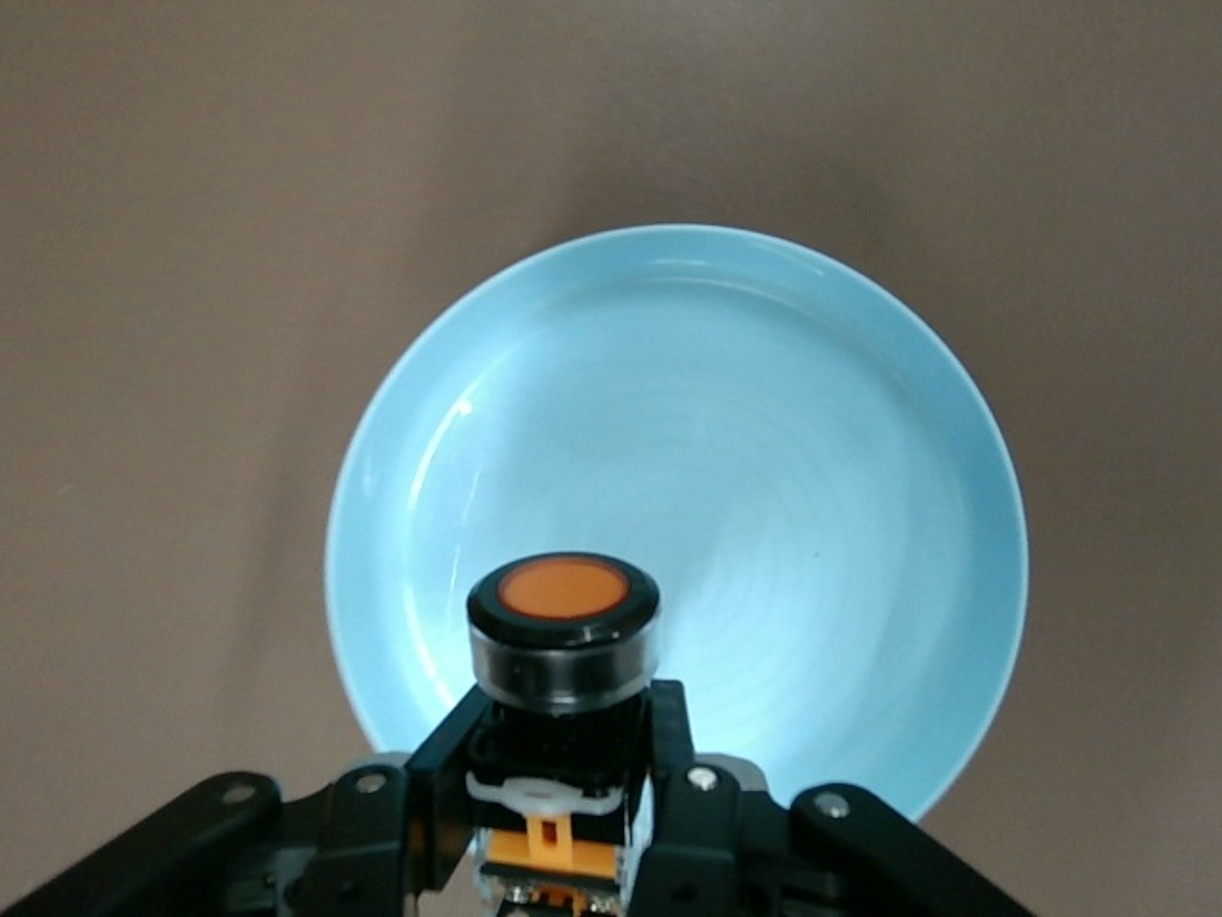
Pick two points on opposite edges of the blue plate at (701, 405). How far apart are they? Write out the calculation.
Real size ~ 18.1 cm
Edge pixels: (346, 461), (1025, 550)
Size in the image = sqrt((1025 - 346)**2 + (550 - 461)**2) = 685 px
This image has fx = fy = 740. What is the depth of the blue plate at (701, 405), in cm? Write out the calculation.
Distance from the camera = focal length * real size / size in the image = 740 * 18.1 / 685 = 19.6 cm
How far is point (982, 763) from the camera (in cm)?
22.1
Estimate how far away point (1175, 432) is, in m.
0.211
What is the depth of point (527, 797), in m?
0.113
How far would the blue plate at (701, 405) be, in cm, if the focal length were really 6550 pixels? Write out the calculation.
Distance from the camera = focal length * real size / size in the image = 6550 * 18.1 / 685 = 173.1 cm
